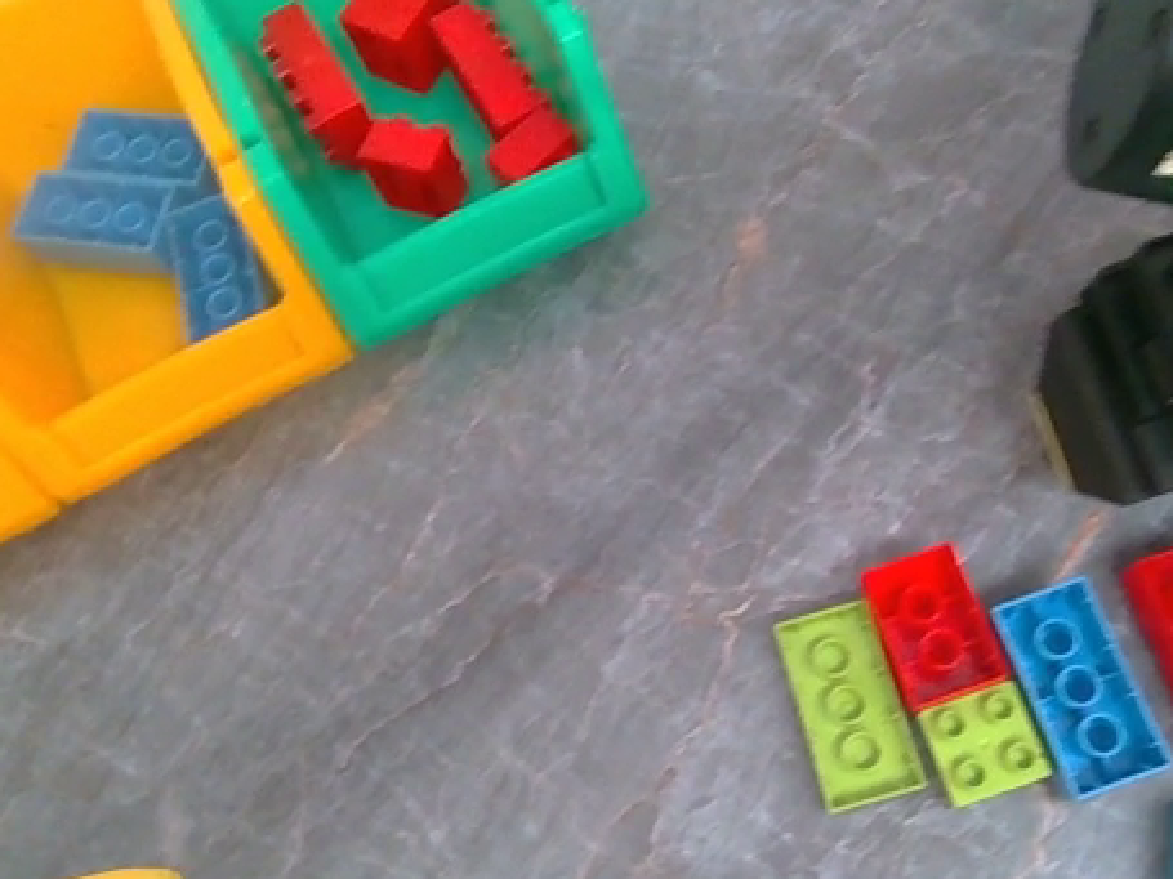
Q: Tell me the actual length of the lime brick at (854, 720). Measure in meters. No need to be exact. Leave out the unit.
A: 0.06
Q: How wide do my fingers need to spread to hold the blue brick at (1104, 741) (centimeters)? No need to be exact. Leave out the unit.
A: 3
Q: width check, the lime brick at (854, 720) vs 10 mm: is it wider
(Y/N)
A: Y
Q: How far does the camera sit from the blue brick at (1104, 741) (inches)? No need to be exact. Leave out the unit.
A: 12
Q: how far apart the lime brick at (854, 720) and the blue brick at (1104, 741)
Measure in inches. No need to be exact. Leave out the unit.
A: 3
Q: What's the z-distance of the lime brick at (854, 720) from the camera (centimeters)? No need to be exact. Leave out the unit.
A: 33
